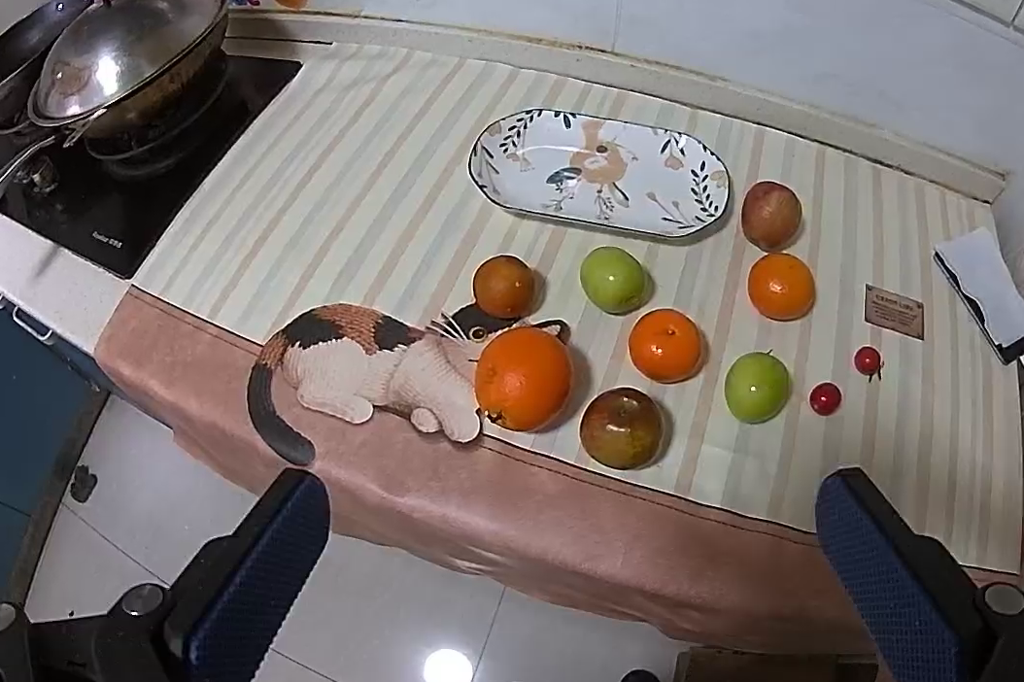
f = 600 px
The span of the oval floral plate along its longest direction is 28 centimetres.
